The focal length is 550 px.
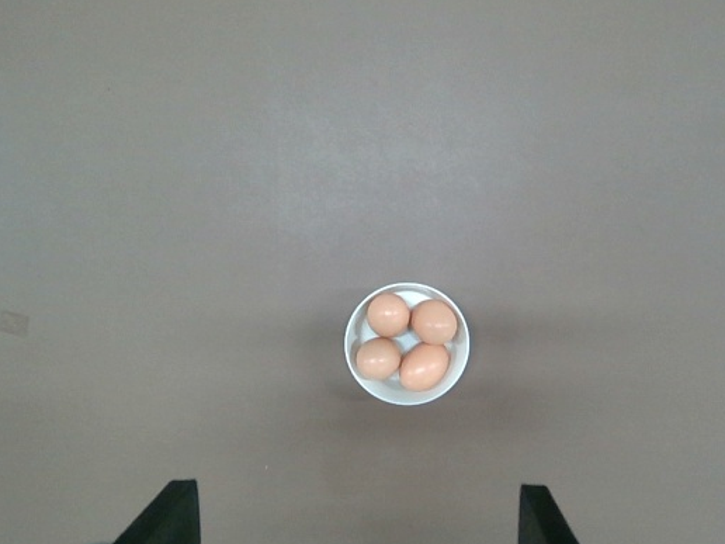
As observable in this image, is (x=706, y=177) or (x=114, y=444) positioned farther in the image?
(x=114, y=444)

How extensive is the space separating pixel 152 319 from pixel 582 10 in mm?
535

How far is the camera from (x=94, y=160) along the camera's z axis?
0.57 metres

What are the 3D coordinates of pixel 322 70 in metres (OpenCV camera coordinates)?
(-0.039, -0.199, 0.551)

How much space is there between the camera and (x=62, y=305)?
0.59 meters

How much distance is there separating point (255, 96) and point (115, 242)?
0.21 metres

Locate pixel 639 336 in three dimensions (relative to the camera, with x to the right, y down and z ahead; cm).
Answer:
(29.2, 6.8, 54.9)

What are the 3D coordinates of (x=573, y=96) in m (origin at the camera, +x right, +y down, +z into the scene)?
(0.212, -0.175, 0.536)

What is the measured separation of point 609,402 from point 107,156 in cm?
57.9

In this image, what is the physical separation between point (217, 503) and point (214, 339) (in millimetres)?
183

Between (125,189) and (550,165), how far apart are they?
0.43m

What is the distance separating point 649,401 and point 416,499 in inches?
10.73

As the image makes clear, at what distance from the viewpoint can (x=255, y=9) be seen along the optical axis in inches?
21.69

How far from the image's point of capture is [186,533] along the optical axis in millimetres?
143

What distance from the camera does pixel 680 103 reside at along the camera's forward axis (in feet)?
1.74

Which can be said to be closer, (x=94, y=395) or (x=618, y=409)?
(x=618, y=409)

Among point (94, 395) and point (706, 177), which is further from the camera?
point (94, 395)

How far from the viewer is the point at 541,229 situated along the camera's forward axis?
54.8 cm

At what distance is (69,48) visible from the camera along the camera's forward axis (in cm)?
56.5

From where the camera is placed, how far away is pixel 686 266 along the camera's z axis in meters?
0.54

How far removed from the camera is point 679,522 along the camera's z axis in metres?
0.56
